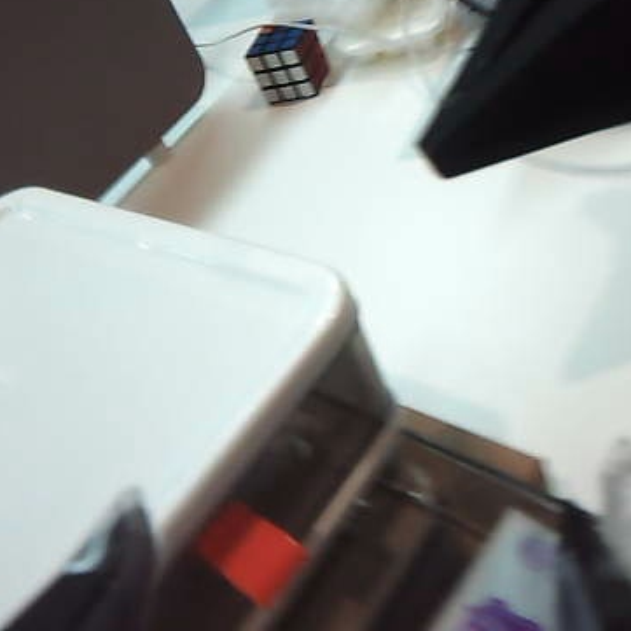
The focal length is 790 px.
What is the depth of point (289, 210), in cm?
65.6
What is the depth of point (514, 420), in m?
0.449
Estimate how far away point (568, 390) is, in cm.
45.4
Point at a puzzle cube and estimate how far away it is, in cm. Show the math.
Pixel: (287, 62)
Edge pixels: (249, 64), (327, 64)
Size in pixels = 327 − 249 = 78 px
Physical size ≈ 7.6 cm
Distance = focal length × physical size ÷ size in pixels = 790 × 7.6 ÷ 78 = 77.0 cm
